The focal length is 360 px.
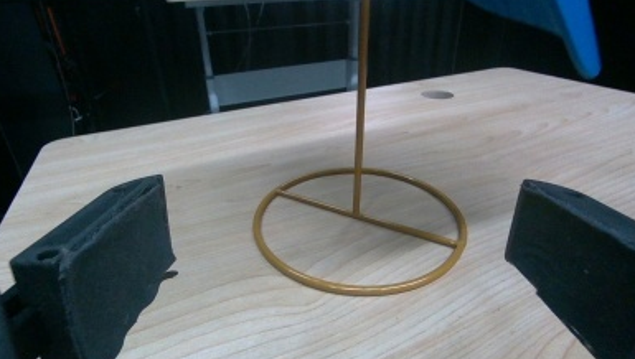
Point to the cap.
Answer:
(550, 13)

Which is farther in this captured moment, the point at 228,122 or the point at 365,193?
the point at 228,122

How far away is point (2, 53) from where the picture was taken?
39.84 inches

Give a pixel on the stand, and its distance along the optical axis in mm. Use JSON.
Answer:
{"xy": [360, 229], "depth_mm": 270}

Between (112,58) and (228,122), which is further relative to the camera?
(112,58)

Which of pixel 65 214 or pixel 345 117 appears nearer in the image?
pixel 65 214

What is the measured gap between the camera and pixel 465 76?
0.67 m

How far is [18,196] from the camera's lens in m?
0.32

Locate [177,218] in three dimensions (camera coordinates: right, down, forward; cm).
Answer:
(-11.5, 3.2, 28.9)

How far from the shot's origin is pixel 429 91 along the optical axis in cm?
58.8

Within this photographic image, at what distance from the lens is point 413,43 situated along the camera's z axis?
245.8 centimetres

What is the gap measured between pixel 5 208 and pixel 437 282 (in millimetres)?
1397

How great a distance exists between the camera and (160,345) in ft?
0.61

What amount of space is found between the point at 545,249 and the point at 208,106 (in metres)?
1.84

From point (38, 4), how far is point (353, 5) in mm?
1258

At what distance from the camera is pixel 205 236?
0.27m

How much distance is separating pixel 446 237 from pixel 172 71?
1.67 meters

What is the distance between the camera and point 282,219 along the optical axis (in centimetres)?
28.4

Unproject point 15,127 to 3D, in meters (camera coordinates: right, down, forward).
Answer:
(-0.971, -0.167, 1.108)
